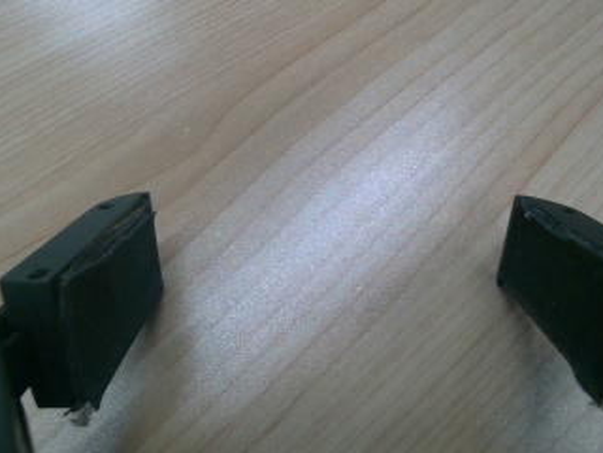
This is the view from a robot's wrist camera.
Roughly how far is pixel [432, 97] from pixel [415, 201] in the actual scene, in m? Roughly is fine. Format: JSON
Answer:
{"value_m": 0.04}
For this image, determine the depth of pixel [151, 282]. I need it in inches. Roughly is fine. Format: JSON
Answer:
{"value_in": 4}
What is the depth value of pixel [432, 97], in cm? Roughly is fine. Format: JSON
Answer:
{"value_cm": 13}
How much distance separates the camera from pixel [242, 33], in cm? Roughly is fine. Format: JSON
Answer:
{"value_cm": 14}
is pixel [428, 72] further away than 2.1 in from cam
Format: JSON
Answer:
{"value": true}
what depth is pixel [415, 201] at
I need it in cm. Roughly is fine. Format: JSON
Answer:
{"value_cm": 11}
